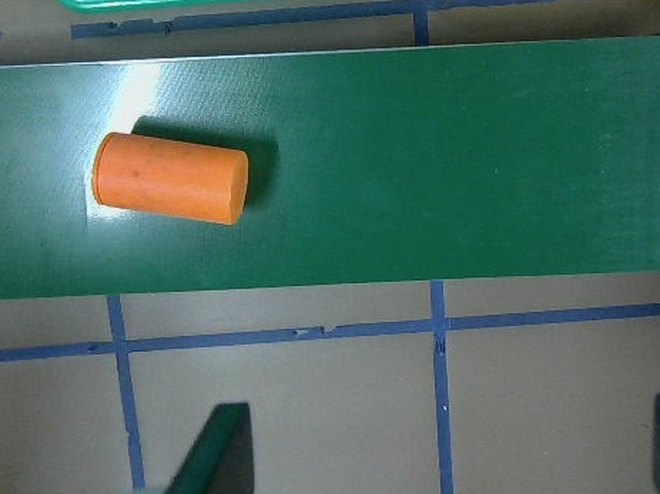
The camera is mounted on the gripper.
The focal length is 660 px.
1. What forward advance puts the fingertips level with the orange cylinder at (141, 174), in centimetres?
Around 23.8 cm forward.
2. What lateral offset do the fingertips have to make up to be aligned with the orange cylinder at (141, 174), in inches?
Just about 6.5 in left.
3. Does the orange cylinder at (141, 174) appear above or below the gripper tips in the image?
The orange cylinder at (141, 174) appears above the gripper tips in the image.
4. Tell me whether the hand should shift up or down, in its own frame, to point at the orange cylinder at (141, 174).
Go up.
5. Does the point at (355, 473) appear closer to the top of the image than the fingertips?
No.
